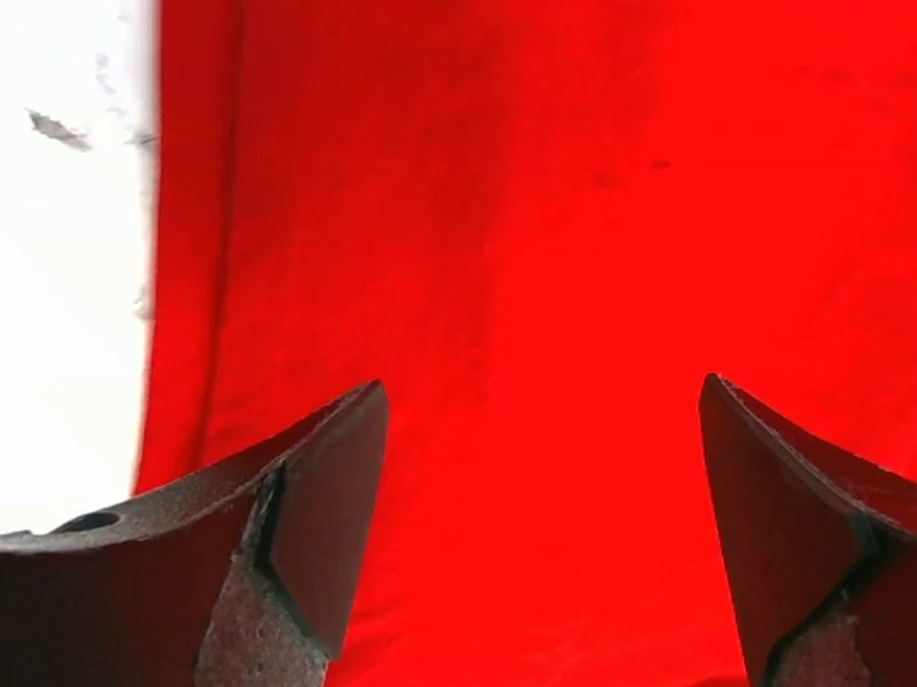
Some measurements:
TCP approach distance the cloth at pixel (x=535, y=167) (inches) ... 3.3
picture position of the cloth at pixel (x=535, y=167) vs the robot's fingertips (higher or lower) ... higher
